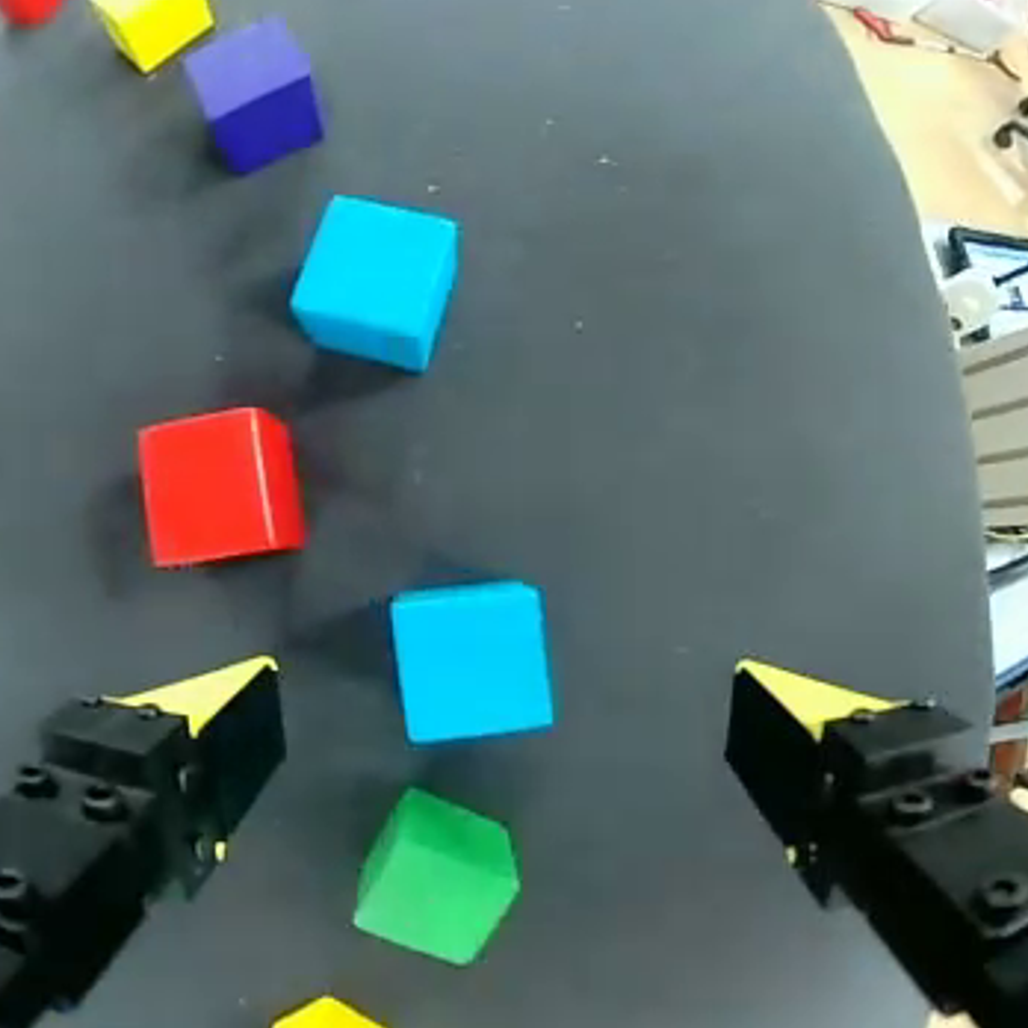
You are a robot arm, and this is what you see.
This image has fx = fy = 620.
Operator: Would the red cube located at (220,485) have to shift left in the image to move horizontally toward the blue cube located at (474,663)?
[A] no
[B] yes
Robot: A
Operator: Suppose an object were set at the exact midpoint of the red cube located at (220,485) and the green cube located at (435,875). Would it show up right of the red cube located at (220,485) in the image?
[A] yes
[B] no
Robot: A
